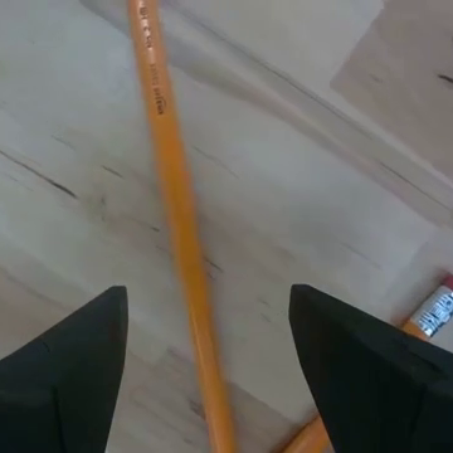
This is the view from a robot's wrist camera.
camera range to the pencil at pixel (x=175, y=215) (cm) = 12.0
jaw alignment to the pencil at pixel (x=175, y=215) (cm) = left by 1.0 / up by 1.7
